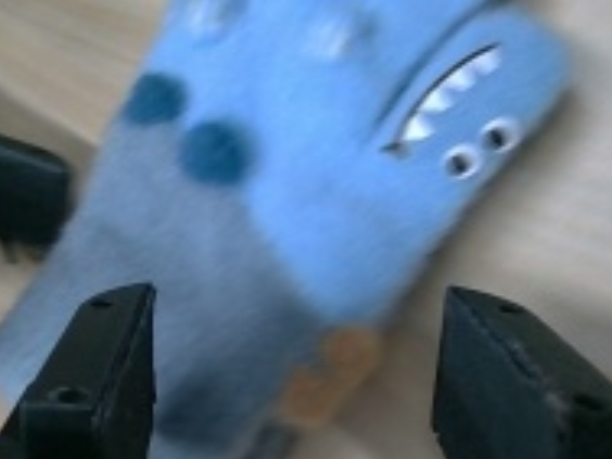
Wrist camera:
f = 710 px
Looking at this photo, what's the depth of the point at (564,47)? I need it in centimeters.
Estimated at 13.3 centimeters.

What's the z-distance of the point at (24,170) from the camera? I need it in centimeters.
Roughly 15.8 centimeters.

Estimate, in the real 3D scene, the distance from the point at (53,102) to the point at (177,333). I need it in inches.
Around 4.0 inches.

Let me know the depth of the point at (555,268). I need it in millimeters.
121 millimeters.

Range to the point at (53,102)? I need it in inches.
Close to 7.7 inches.

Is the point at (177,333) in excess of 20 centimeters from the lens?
No

